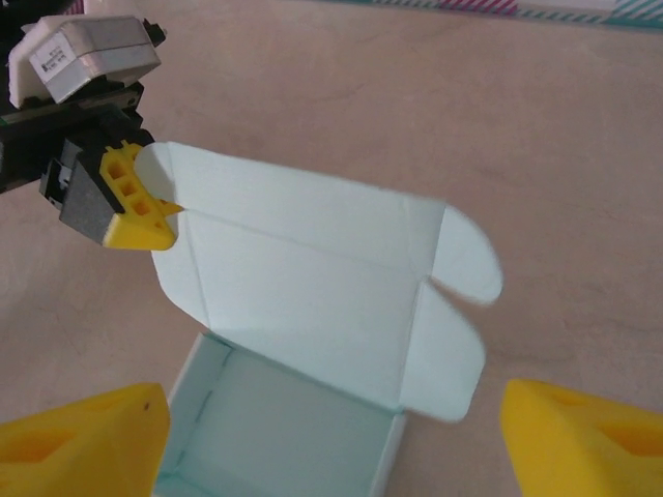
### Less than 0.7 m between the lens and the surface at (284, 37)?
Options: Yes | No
Yes

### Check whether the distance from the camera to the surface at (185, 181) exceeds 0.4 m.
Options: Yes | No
No

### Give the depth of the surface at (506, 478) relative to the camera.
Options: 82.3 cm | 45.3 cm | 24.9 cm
24.9 cm

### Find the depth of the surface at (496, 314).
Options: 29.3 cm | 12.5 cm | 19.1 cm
29.3 cm

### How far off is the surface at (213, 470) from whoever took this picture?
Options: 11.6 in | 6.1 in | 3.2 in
11.6 in

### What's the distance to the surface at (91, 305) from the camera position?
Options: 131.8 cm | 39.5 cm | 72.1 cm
39.5 cm

